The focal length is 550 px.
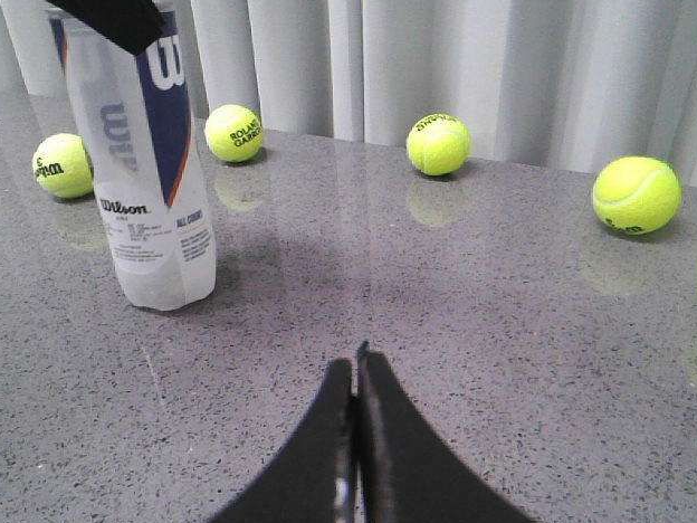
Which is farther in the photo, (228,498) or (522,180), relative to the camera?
(522,180)

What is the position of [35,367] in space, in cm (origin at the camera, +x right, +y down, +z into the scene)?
(-20.8, 7.0, 37.1)

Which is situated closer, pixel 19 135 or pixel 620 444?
pixel 620 444

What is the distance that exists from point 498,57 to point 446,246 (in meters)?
0.24

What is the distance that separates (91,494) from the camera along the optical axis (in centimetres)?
28.7

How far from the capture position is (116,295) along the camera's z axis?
1.437 ft

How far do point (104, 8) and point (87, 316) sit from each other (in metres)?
0.23

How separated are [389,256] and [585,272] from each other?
0.16 metres

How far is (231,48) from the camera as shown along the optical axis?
0.76m

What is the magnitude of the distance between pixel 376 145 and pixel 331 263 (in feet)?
0.95

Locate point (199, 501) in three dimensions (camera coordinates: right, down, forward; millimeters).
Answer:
(-75, 120, 282)

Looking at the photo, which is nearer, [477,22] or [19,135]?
[477,22]

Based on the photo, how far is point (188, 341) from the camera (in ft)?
1.27

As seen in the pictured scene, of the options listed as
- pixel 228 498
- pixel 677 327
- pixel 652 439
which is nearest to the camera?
pixel 228 498

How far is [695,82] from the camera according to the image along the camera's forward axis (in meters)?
0.55

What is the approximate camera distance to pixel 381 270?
0.46 metres

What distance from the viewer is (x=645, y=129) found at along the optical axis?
581 mm

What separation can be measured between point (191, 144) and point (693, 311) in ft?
1.21

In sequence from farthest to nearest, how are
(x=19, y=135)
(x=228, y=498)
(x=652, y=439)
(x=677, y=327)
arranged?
(x=19, y=135) > (x=677, y=327) > (x=652, y=439) > (x=228, y=498)

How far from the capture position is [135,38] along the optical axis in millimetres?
297

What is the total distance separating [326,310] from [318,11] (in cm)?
43.8

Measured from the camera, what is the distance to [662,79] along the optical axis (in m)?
0.56

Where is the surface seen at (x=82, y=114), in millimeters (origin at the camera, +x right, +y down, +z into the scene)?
(-155, -86, 321)
